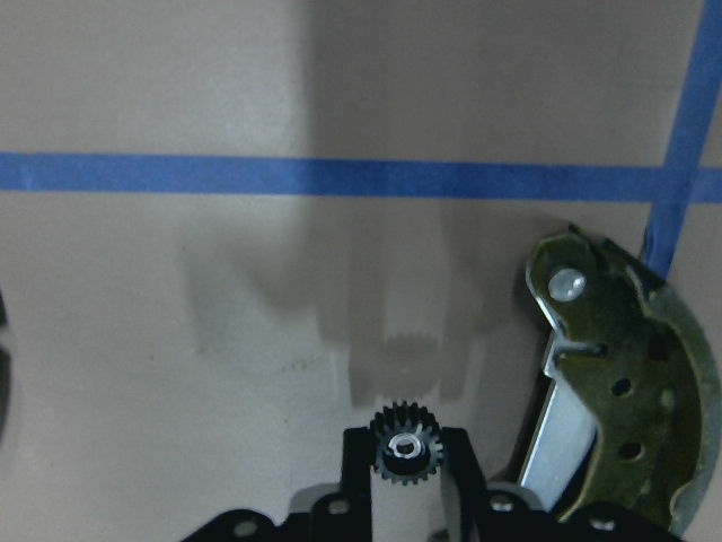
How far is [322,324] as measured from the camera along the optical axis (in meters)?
0.156

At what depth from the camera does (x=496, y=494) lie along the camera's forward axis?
0.378ft

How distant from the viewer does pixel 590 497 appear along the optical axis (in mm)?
169

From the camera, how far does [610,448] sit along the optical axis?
0.161 metres

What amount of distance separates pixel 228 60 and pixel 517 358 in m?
0.119

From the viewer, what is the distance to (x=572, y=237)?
0.428 ft

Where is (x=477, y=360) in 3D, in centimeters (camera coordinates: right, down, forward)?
(3.6, 2.8, 16.5)

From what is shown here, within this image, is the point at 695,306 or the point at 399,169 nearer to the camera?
the point at 399,169

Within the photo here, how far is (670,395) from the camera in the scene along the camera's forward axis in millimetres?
151

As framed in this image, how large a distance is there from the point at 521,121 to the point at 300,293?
0.248 feet

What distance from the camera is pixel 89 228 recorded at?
0.138m

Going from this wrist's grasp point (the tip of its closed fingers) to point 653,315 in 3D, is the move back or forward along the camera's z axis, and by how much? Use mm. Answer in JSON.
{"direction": "back", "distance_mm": 34}

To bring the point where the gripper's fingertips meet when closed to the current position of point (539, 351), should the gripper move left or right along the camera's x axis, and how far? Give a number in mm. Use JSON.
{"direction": "right", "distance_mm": 43}

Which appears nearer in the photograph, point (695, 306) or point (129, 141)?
point (129, 141)

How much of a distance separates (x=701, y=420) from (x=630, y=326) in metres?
0.032

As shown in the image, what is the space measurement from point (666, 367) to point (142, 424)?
0.158 meters

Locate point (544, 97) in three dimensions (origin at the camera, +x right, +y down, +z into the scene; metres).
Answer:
(0.045, -0.044, 0.132)

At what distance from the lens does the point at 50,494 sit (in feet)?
0.581

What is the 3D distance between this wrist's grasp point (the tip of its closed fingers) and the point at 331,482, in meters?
0.036

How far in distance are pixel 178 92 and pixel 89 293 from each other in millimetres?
62

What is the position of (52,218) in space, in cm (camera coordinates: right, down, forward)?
(-8.1, -1.4, 13.6)

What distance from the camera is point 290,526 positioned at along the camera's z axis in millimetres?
114

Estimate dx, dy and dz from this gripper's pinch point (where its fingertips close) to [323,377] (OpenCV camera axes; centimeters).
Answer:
(-2.5, -2.5, 0.4)

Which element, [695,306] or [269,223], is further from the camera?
[695,306]

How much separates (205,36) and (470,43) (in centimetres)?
6.2
